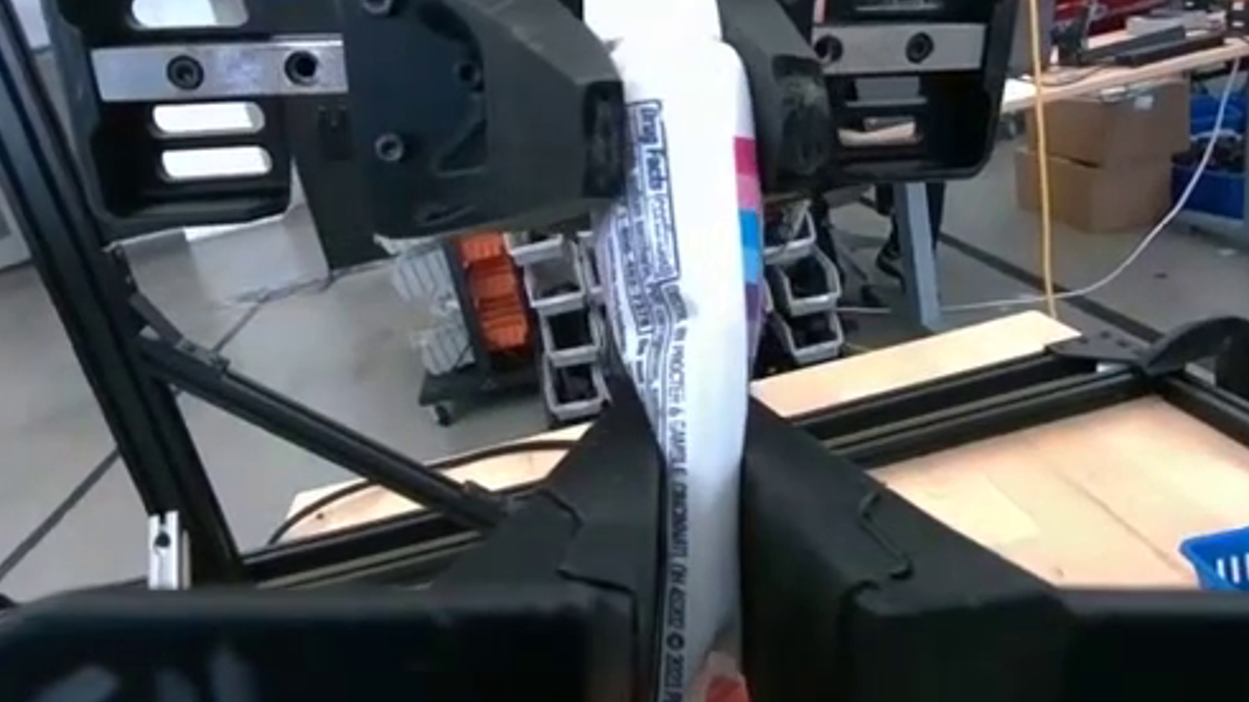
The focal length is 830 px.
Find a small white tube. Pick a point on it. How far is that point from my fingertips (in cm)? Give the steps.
Where the fingertips would meet: pixel (677, 423), depth ≈ 10.9 cm
Small white tube: pixel (680, 232), depth ≈ 8.3 cm
Ahead = object depth - fingertip depth = 8.3 - 10.9 = -2.6 cm
Right of the fingertips ≈ -0.2 cm
Down from the fingertips ≈ -2.3 cm
Straight-line distance = sqrt(ahead^2 + right^2 + down^2) = sqrt((-2.6)^2 + (-0.2)^2 + (-2.3)^2) = 3.5 cm
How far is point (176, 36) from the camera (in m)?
0.150
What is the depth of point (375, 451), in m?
0.583
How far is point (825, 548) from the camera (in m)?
0.065
